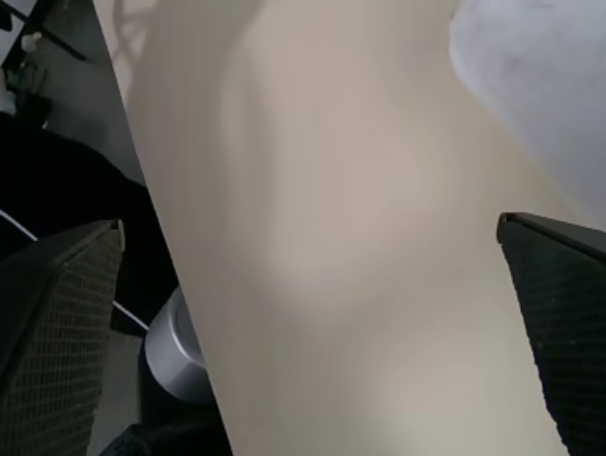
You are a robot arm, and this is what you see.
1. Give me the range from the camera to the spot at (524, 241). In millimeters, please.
98 mm
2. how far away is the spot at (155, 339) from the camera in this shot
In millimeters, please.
361 mm
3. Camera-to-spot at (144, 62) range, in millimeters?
322 mm
